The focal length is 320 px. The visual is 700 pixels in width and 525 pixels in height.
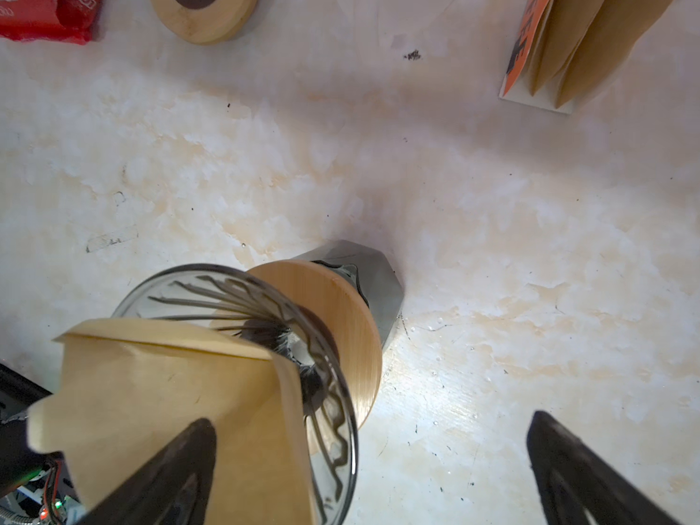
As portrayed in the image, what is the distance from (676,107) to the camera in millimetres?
194

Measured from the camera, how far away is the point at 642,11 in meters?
0.15

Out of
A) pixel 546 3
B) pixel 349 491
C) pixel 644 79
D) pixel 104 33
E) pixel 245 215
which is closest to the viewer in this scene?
pixel 349 491

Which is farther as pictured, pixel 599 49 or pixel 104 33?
pixel 104 33

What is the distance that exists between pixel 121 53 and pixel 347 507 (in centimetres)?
39.6

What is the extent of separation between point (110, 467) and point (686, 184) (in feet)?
1.11

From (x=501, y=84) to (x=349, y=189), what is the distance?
0.14m

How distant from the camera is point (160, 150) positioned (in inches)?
12.20

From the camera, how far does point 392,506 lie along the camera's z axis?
0.28 metres

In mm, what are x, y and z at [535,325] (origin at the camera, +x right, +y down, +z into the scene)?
(141, 44, 234)

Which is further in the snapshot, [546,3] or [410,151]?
[410,151]

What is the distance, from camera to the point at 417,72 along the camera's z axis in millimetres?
237

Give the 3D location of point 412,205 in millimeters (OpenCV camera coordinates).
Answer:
(50, -44, 250)

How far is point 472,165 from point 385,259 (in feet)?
0.32

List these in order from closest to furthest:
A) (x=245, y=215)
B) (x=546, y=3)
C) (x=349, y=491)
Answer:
1. (x=349, y=491)
2. (x=546, y=3)
3. (x=245, y=215)

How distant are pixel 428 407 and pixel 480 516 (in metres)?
0.09

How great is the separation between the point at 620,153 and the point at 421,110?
5.60 inches

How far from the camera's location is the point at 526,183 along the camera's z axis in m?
0.23

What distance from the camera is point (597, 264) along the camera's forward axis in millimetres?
217

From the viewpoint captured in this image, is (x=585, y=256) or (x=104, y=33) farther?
(x=104, y=33)

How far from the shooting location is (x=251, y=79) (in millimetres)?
276

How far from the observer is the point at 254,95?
0.910ft

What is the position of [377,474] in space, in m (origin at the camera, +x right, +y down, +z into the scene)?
(0.025, 0.174, 0.284)
